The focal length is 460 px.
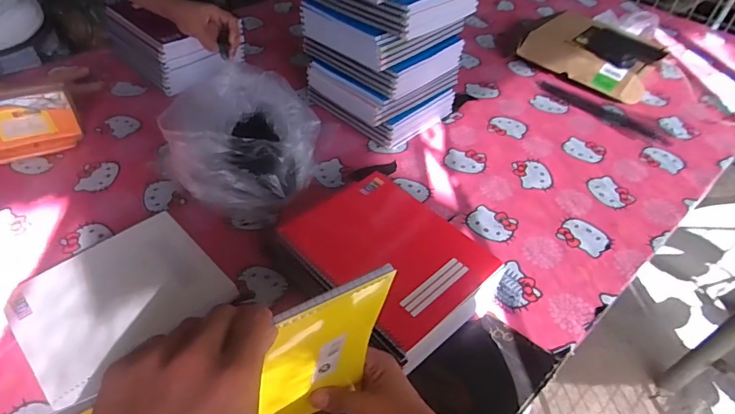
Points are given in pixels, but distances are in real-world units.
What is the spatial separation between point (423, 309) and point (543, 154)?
53.1 cm

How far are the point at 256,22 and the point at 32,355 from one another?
1.099 meters

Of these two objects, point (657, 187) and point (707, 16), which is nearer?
point (657, 187)

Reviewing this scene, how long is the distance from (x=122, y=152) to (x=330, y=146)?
411mm

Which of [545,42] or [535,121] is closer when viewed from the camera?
[535,121]

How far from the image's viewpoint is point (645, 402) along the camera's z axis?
159.8 centimetres

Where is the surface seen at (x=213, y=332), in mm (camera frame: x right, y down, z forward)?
(-82, 67, 243)

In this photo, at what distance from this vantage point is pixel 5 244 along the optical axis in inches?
28.21

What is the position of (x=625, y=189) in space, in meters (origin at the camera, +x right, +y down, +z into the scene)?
(0.493, -0.033, 0.907)

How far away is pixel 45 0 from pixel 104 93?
4.458ft

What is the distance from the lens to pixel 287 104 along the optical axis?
86.2cm

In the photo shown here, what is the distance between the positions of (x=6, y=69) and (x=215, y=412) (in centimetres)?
122.9

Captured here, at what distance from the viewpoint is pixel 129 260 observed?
0.666 m

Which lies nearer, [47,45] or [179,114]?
[179,114]

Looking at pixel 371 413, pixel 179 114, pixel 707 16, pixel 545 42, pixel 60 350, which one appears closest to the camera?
pixel 371 413

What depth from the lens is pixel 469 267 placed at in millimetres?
633

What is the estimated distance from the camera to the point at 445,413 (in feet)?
1.894

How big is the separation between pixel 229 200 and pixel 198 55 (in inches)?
16.53

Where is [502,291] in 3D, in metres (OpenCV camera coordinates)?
(0.197, 0.123, 0.689)

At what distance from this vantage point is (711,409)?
164.3 cm

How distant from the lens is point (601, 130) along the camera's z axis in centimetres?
105.6

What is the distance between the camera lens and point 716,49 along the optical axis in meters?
1.445

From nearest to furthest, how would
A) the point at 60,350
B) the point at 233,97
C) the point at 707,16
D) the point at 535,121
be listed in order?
the point at 60,350, the point at 233,97, the point at 535,121, the point at 707,16
